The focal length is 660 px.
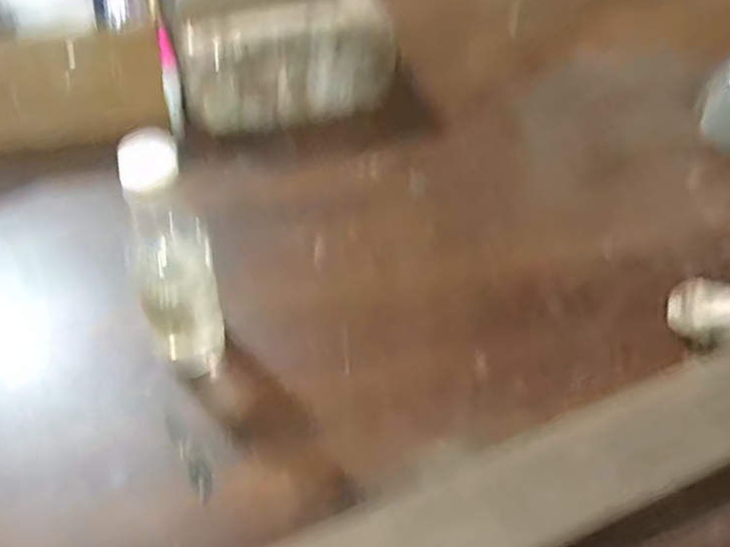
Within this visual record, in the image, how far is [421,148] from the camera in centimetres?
75.8

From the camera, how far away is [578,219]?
28.17 inches

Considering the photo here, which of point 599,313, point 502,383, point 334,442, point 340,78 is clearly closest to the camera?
point 334,442

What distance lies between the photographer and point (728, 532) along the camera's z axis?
51.6cm

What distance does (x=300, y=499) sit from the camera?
49.8cm

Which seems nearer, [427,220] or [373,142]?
[427,220]

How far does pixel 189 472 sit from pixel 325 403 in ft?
0.41

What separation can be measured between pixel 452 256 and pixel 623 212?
199mm

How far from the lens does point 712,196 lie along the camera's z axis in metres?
0.78

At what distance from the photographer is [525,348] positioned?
1.991 ft

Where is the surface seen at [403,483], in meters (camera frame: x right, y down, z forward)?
(0.029, 0.162, 0.508)

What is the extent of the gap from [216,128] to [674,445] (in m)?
0.53

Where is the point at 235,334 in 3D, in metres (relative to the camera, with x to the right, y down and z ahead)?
(-0.116, 0.054, 0.581)

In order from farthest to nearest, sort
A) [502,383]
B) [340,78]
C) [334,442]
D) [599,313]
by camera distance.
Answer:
[340,78], [599,313], [502,383], [334,442]

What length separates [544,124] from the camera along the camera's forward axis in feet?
2.53

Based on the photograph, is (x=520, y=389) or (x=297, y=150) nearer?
(x=520, y=389)

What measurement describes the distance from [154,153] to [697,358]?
18.82 inches

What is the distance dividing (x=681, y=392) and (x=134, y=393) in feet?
1.49

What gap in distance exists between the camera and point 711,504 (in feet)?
1.72

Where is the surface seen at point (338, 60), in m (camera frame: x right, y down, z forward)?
(-0.031, -0.224, 0.724)

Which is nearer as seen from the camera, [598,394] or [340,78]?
[598,394]

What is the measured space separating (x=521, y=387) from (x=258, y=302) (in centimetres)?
24.1

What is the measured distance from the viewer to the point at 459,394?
571mm
